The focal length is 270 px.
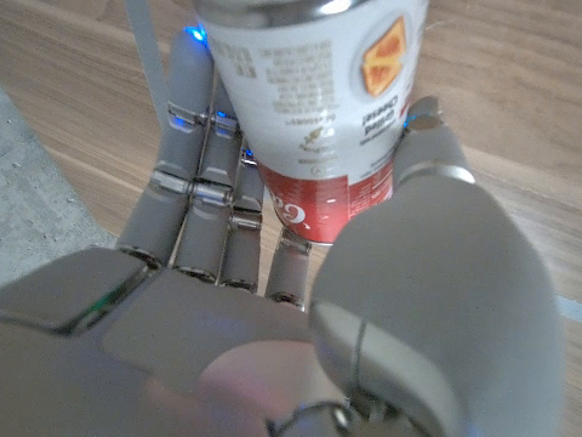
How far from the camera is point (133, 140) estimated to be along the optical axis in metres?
0.265

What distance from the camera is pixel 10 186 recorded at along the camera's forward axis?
337 millimetres

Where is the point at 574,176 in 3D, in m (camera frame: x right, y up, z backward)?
(0.146, 0.020, -0.140)

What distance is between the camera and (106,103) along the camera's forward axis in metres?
0.246

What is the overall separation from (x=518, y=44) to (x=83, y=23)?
267 millimetres

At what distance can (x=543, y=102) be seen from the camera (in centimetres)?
12.5

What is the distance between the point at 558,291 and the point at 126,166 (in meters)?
0.406

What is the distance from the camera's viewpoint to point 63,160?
1.168ft

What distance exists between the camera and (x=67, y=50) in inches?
8.70

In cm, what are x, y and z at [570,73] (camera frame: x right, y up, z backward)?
(11.8, 5.6, -11.5)

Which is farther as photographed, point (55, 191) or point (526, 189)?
point (55, 191)

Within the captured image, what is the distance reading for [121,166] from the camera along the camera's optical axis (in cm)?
30.9

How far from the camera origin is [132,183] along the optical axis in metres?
0.324

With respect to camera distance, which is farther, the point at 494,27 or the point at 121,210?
the point at 121,210

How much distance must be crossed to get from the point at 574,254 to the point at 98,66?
36.0 centimetres

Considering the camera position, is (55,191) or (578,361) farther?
(55,191)
